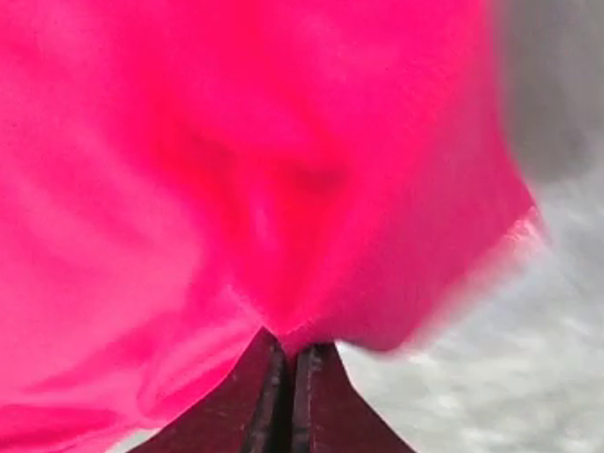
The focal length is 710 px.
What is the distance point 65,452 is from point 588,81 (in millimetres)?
248

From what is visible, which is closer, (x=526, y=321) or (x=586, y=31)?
(x=586, y=31)

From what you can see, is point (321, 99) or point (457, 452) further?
point (457, 452)

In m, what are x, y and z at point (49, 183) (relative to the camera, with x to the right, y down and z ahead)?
(-0.090, -0.015, 0.253)

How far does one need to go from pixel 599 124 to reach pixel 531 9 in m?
0.034

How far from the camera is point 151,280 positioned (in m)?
0.248

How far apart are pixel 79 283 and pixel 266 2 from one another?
0.129m

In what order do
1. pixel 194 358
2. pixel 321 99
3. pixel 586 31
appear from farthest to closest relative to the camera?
pixel 194 358, pixel 321 99, pixel 586 31

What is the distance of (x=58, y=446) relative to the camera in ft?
0.977

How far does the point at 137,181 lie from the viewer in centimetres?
23.5

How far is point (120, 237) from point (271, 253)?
0.065 m

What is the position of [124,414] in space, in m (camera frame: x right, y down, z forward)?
(-0.070, 0.074, 0.276)

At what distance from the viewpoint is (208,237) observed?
9.05 inches

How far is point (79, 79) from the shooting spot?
232 mm

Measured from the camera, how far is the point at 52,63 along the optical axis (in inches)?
9.23

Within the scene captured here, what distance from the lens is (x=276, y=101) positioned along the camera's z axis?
20.3 cm

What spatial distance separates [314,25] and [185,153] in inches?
2.34

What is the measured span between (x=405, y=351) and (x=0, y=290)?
0.165m

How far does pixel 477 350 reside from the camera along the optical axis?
21.6cm

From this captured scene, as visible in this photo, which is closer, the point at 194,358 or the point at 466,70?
the point at 466,70

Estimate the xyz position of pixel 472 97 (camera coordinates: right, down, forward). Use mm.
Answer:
(44, -34, 184)

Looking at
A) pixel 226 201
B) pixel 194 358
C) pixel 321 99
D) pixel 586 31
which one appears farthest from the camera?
pixel 194 358

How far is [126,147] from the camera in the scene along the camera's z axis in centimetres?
23.2
